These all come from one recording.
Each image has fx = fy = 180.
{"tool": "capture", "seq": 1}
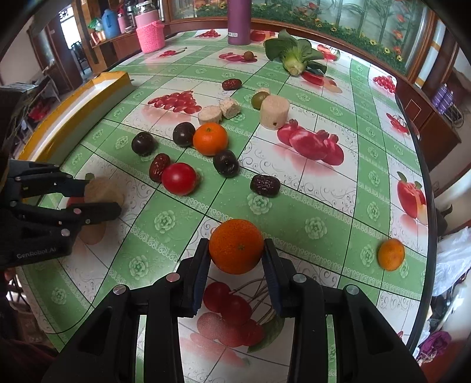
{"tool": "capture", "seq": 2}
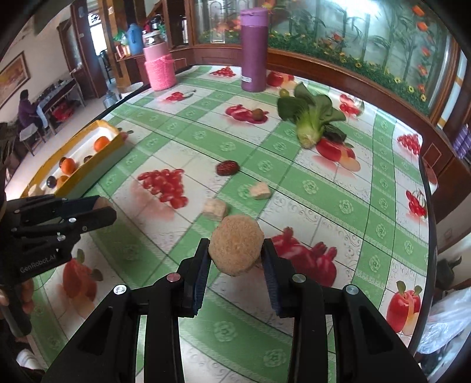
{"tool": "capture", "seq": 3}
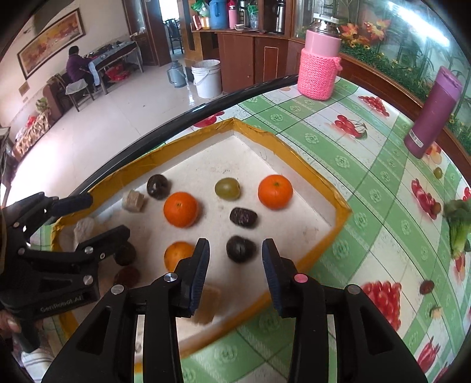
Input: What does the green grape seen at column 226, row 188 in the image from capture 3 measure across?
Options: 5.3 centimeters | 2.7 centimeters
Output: 2.7 centimeters
